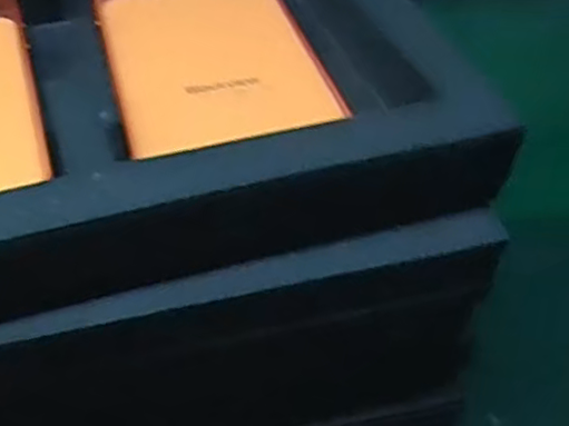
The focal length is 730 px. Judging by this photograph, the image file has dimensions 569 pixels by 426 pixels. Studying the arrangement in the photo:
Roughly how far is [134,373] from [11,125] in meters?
0.104

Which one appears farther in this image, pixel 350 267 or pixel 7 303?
pixel 350 267

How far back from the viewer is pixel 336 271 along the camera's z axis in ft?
0.756

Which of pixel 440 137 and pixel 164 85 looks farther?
pixel 164 85

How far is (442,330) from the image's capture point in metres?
0.281

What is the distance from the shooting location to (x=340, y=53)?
295 mm

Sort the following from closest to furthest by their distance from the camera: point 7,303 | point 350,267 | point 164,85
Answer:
point 7,303 < point 350,267 < point 164,85

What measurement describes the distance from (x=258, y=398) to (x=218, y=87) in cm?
12.3

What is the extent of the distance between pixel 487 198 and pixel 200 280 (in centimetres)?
9.8

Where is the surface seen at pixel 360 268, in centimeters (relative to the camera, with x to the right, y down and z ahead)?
(2.3, 1.7, 23.2)

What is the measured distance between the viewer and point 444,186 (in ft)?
0.788

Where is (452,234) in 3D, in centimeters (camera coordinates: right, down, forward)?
(5.2, 0.7, 24.1)

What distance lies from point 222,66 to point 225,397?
0.129m

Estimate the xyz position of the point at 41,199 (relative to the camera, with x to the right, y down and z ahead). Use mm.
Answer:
(-68, -4, 199)

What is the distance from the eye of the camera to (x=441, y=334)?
282 mm

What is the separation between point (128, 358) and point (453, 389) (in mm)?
131

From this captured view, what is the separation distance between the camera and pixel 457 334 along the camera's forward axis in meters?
0.284

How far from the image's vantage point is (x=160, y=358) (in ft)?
0.910

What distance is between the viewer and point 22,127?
245 mm

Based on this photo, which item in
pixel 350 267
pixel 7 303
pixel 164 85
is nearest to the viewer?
pixel 7 303

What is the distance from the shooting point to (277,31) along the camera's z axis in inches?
11.30

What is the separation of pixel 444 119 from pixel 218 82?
8.0cm
